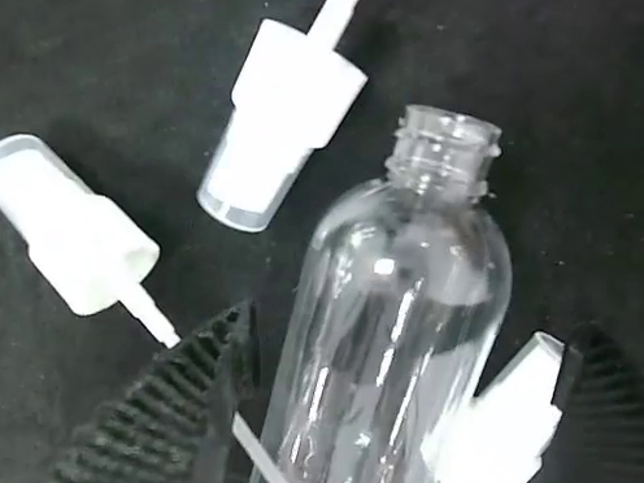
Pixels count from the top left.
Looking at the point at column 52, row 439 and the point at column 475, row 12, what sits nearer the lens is the point at column 475, row 12.
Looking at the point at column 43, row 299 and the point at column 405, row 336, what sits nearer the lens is the point at column 405, row 336.
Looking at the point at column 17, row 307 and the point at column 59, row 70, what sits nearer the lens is the point at column 59, row 70.
